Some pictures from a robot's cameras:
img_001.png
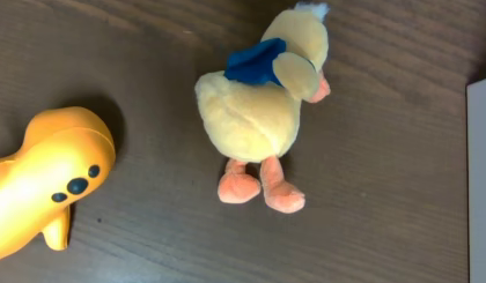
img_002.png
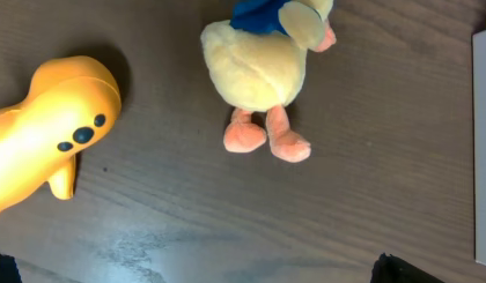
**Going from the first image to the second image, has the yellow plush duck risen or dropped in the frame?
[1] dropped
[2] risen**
[2]

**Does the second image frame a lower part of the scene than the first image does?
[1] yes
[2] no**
[1]

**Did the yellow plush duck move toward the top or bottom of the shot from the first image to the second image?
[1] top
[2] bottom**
[1]

